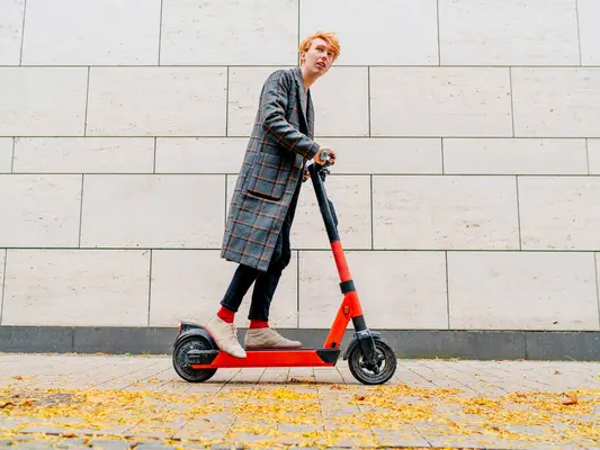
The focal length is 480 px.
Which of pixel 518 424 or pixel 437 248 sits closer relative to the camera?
pixel 518 424

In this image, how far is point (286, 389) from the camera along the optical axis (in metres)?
2.75

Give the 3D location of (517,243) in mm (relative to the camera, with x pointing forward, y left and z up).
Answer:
(4213, -1888, -161)

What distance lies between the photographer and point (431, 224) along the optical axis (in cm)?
425

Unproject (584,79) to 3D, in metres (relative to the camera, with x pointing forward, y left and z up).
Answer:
(4.43, -2.60, 1.33)

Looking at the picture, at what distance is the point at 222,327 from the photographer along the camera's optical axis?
9.33ft

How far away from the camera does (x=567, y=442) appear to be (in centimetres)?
181

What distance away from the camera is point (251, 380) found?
3.10 m

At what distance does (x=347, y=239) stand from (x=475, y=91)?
5.92 ft

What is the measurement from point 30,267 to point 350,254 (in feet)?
9.20

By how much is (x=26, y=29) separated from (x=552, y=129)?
4.94 m

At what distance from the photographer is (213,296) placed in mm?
4179

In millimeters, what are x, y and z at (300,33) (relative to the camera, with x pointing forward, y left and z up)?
(4477, 0, 1774)

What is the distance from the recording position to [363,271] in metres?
4.18

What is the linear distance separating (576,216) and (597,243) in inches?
11.3

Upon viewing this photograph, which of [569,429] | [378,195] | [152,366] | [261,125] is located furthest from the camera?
[378,195]

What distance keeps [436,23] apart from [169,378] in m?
3.82

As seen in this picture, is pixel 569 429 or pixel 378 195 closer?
pixel 569 429

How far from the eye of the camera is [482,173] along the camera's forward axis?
4.31 meters

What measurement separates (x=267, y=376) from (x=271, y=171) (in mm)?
1404

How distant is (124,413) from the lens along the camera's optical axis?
213 centimetres

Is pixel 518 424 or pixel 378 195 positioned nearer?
pixel 518 424

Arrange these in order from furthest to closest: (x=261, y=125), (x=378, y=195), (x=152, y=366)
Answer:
(x=378, y=195), (x=152, y=366), (x=261, y=125)
